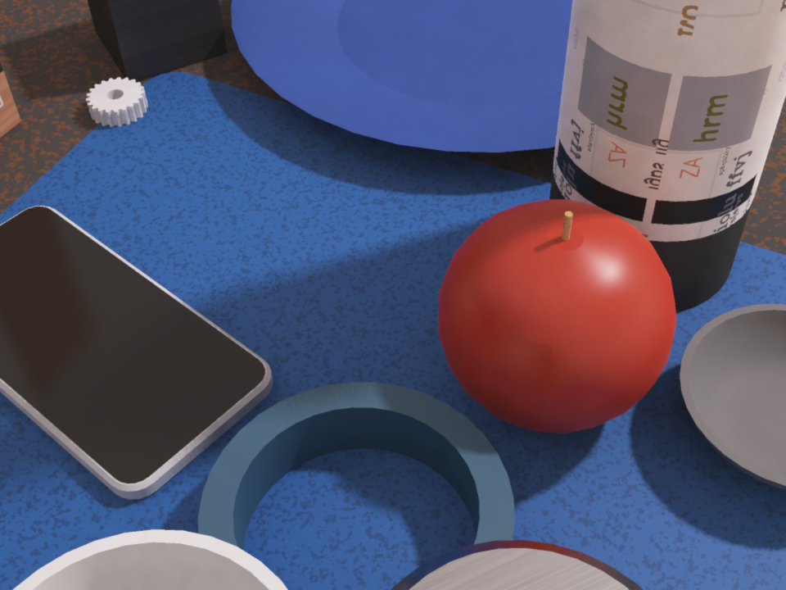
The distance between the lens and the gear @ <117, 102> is 49 centimeters.
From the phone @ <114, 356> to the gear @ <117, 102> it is 16 centimeters.
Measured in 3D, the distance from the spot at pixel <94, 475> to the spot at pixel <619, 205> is 21 centimeters.
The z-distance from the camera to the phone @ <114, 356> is 39 centimeters.
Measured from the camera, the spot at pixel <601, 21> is 33 centimeters away.
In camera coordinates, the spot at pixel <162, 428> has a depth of 36 centimeters.
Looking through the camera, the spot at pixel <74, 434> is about 36 centimeters away.
